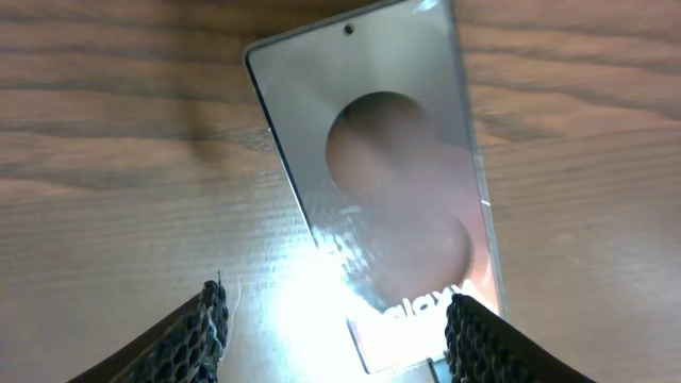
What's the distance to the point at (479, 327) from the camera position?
Approx. 7.6 cm.
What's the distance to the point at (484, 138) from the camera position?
Approx. 15.6 cm.
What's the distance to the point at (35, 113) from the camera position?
Approx. 12.2 cm.
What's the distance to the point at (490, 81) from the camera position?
Approx. 14.9 cm.
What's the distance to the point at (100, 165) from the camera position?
Approx. 13.1 cm.
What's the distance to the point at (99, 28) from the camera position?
Approx. 11.8 cm.
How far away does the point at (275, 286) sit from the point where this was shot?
Approx. 15.8 cm.
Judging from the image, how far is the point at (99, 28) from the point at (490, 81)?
Approx. 15.1 cm.
